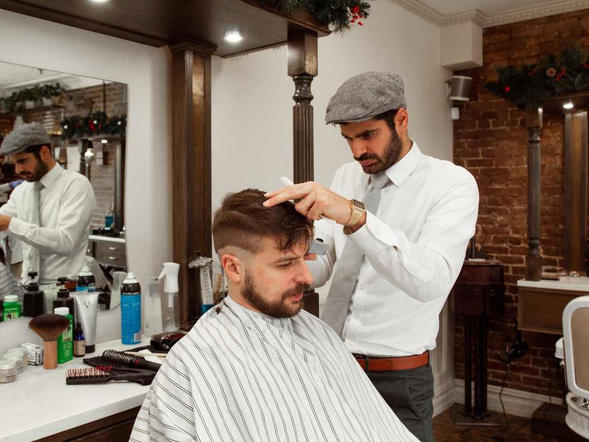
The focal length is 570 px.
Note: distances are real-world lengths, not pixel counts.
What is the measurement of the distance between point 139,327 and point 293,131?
0.98 meters

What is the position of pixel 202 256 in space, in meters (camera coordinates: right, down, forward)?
(-0.38, 0.15, 2.37)

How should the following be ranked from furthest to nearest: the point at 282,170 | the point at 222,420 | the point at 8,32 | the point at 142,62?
the point at 282,170 > the point at 142,62 > the point at 8,32 > the point at 222,420

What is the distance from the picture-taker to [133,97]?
7.46ft

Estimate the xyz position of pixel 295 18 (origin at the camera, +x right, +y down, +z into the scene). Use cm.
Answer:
(0, -75, 213)

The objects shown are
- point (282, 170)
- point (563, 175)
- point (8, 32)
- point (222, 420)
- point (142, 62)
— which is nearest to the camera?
point (222, 420)

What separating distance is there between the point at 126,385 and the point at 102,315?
559mm

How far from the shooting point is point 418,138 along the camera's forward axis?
4.19 metres

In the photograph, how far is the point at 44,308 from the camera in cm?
199

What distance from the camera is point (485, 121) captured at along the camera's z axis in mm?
4675

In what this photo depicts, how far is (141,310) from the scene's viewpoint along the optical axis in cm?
228

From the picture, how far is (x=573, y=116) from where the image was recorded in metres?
4.27

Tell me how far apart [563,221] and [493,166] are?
68 centimetres

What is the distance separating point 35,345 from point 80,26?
44.7 inches

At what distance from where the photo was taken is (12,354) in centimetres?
178

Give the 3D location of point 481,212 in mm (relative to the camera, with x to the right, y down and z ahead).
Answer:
(1527, -70, 4721)

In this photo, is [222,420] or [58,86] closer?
[222,420]

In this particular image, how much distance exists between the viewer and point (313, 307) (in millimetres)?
2362

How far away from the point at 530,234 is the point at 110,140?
10.1 feet

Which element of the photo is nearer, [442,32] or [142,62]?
[142,62]

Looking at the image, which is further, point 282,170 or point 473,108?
point 473,108

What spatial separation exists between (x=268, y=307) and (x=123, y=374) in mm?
581

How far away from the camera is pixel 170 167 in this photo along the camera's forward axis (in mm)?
2420
